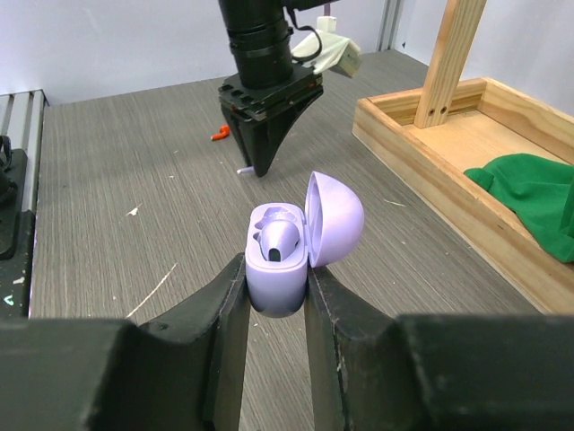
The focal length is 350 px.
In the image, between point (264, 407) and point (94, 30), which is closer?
point (264, 407)

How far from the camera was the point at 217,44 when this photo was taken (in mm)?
669

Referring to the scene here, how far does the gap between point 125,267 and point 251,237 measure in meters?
0.253

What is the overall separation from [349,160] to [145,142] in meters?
0.281

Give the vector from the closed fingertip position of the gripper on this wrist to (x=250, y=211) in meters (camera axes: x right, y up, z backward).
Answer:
(-0.032, 0.027, -0.238)

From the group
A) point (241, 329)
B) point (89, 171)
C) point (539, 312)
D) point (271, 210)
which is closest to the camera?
point (241, 329)

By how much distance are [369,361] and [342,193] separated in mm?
72

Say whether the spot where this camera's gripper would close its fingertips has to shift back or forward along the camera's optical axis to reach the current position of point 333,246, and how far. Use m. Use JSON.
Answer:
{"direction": "back", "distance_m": 0.044}

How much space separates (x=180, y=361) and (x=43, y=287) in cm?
33.4

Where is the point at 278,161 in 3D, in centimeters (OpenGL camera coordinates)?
(-0.5, 7.6, -45.8)

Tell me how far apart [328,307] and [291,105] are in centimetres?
30.9

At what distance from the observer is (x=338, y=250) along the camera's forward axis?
0.107 metres

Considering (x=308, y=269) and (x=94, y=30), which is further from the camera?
(x=94, y=30)

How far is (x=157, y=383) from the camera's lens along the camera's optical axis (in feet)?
0.159

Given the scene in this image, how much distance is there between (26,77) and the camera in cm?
59.0

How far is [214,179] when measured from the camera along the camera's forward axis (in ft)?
1.409

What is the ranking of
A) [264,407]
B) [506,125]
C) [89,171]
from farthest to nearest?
[506,125]
[89,171]
[264,407]

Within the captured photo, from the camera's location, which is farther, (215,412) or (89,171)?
(89,171)

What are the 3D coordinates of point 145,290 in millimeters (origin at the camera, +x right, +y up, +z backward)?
(-121, -63, -312)

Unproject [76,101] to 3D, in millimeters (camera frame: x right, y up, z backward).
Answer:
(-377, 217, -640)

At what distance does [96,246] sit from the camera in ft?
1.146

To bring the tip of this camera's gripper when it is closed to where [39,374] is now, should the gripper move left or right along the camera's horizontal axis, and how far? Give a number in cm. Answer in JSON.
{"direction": "left", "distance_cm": 2.0}

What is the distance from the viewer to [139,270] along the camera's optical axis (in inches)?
12.90

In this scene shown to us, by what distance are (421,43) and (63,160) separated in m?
0.714

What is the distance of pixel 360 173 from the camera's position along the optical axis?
44.0 centimetres

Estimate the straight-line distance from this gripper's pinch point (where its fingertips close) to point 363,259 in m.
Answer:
0.207

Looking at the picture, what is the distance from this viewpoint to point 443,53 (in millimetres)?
438
